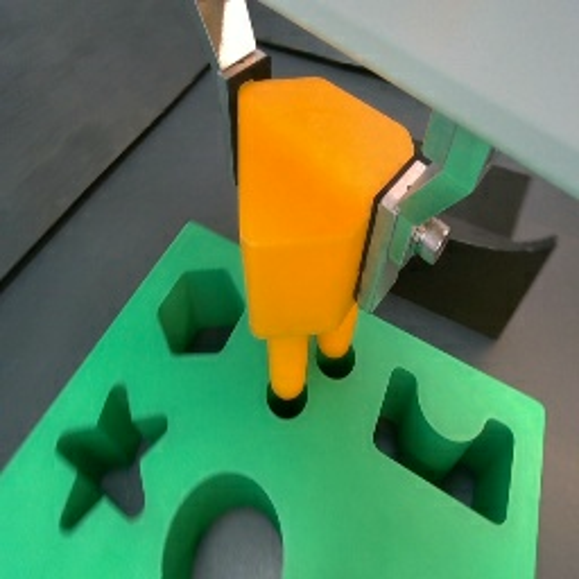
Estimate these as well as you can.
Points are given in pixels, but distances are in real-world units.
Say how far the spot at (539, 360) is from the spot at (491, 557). ~14.4 cm
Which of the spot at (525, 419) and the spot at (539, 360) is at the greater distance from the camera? the spot at (539, 360)
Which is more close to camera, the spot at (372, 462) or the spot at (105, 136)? the spot at (372, 462)
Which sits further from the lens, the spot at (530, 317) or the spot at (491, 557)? the spot at (530, 317)
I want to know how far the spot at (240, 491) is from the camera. ~18.9 cm
